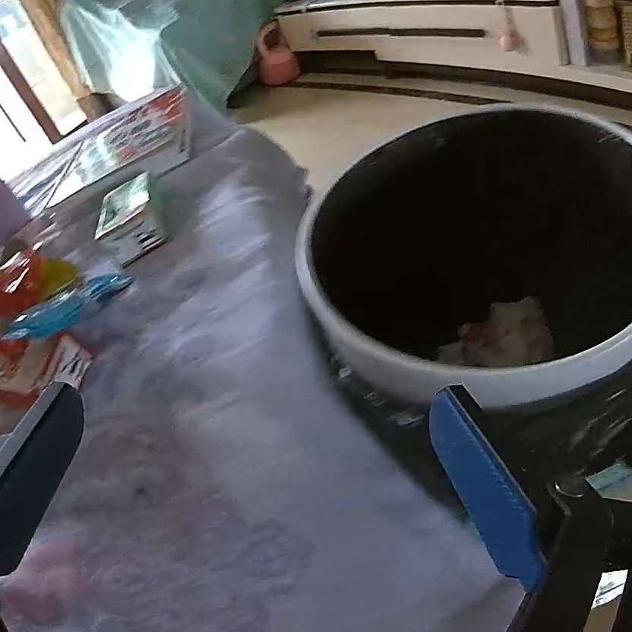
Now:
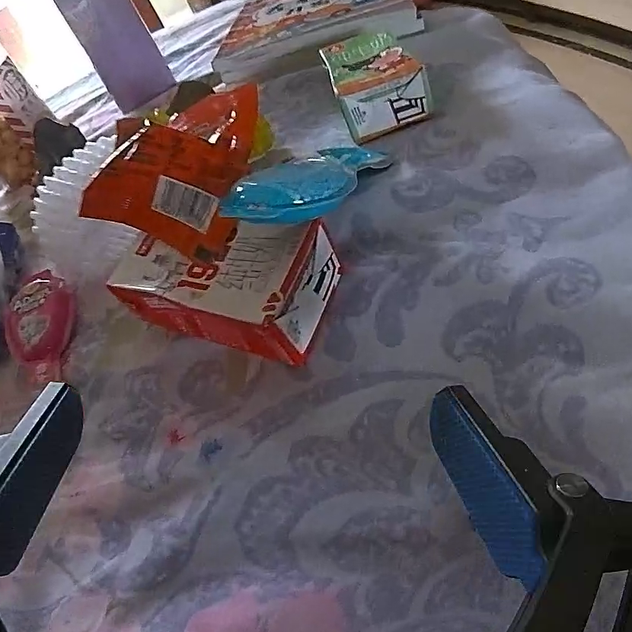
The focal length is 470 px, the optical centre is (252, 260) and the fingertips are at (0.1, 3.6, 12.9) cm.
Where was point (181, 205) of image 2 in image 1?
[0, 329]
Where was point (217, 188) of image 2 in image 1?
[17, 317]
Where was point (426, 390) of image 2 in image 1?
[123, 424]
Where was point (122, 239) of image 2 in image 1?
out of view
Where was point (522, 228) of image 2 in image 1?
[186, 319]
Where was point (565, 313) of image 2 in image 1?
[193, 371]
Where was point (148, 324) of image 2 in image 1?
out of view
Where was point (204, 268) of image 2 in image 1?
[13, 366]
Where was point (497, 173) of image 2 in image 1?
[181, 283]
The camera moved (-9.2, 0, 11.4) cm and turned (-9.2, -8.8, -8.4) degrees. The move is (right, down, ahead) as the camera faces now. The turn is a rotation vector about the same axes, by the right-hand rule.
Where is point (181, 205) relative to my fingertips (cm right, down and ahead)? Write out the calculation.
In image 1: (0, 329)
Lens distortion: too large to triangulate
Depth by eye ≈ 17.0 cm
Right of the camera = (x - centre x) · depth / focal length = (181 - 252) · 17.0 / 470 = -2.6 cm
Down from the camera = (y - centre y) · depth / focal length = (205 - 260) · 17.0 / 470 = -2.0 cm
From the fingertips = (right, down, depth) - fingertips = (-2.6, -2.0, 17.0) - (0.1, 3.6, 12.9) = (-2.7, -5.6, 4.1) cm
Between the fingers? no
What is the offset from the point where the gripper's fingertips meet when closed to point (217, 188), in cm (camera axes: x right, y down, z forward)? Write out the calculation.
In image 1: (17, 317)
Lens distortion: too large to triangulate
Depth by eye ≈ 17.5 cm
Right of the camera = (x - centre x) · depth / focal length = (217 - 252) · 17.5 / 470 = -1.3 cm
Down from the camera = (y - centre y) · depth / focal length = (188 - 260) · 17.5 / 470 = -2.7 cm
From the fingertips = (right, down, depth) - fingertips = (-1.3, -2.7, 17.5) - (0.1, 3.6, 12.9) = (-1.4, -6.3, 4.6) cm
Between the fingers? no
